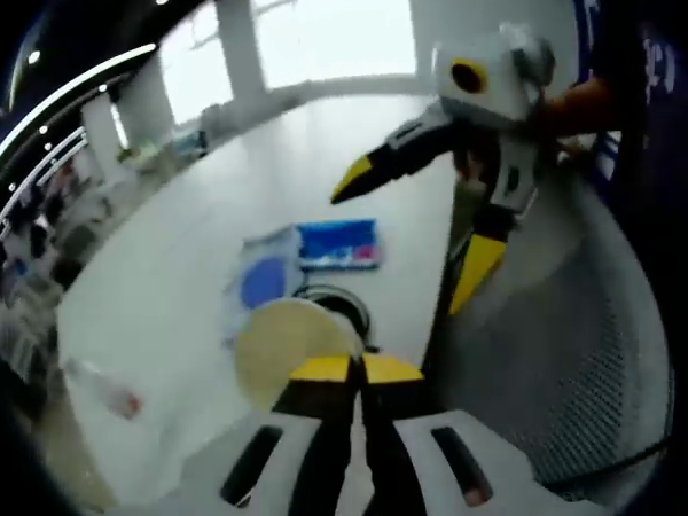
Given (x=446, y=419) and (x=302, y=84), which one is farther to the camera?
(x=302, y=84)

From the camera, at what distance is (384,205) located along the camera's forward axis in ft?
1.564

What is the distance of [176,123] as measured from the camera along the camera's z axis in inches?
126.23

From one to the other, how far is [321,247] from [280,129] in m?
1.057

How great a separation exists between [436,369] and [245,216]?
0.496 m

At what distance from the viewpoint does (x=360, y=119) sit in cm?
102.5

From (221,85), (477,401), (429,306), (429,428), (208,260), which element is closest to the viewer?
(429,428)

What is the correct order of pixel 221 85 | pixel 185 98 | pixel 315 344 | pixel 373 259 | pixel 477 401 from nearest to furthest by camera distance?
1. pixel 315 344
2. pixel 477 401
3. pixel 373 259
4. pixel 221 85
5. pixel 185 98

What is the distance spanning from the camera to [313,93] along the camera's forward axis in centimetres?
224.3

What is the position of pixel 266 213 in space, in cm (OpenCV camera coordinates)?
(-17.5, -9.9, 52.5)

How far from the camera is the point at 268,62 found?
82.00 inches

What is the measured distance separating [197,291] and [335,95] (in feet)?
8.360

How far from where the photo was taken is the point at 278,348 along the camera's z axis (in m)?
0.123

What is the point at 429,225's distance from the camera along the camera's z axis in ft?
1.367

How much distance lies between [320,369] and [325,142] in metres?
0.869

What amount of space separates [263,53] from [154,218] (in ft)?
8.694

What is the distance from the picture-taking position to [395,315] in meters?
0.303

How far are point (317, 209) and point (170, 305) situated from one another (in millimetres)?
359

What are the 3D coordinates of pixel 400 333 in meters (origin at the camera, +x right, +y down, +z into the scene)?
(0.069, 0.092, 0.284)

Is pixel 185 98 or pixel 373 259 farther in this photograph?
pixel 185 98

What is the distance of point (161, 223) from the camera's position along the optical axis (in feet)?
2.039

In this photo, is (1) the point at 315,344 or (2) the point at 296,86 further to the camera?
(2) the point at 296,86

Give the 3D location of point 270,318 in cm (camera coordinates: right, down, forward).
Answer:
(-4.1, 3.3, 12.8)
